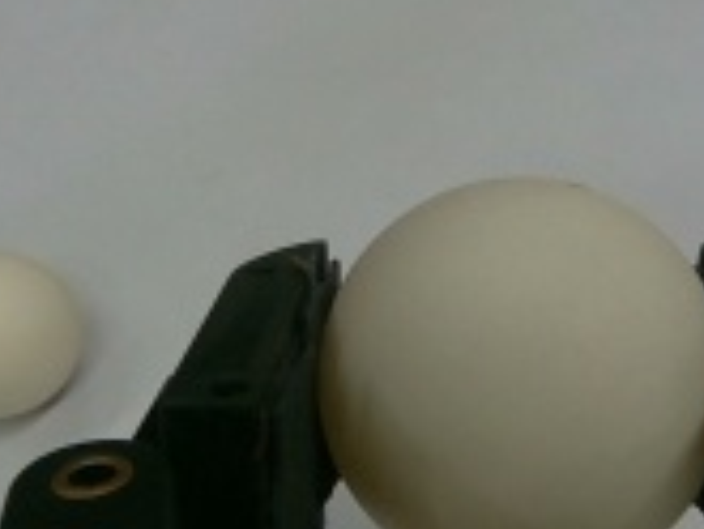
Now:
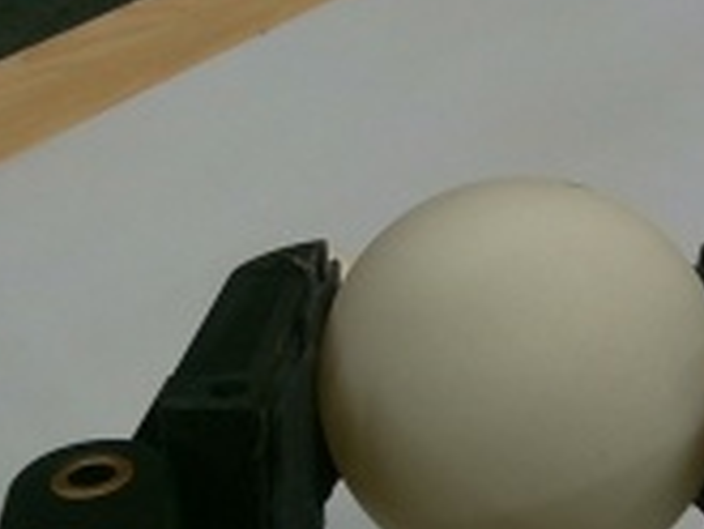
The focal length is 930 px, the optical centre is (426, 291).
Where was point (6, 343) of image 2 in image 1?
out of view
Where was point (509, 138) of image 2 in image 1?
[277, 78]
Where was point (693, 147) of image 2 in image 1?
[497, 70]
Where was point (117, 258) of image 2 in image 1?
out of view
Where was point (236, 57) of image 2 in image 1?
out of view
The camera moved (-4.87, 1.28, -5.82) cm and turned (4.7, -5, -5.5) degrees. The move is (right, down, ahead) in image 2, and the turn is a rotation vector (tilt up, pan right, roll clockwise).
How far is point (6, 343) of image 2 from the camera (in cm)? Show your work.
In image 1: out of view, so can't triangulate
Depth ≈ 30.5 cm
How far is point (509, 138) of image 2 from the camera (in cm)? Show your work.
In image 1: (277, 78)
Lens distortion: small
With the camera's turn undone = (277, 78) rotated by (-4.7, 5, 5.5) degrees = (378, 149)
Shift in x = 378 − 509 = -131 px
Pixels from centre = 378 − 426 = -48 px
Depth = (focal length × move right − pixels from centre × move ahead) / shift = (930 × (-4.87) − (-48) × (-5.82)) / (-131) = (-4529.1 − 279.36) / (-131) = -4808.46 / (-131) = 36.7 cm
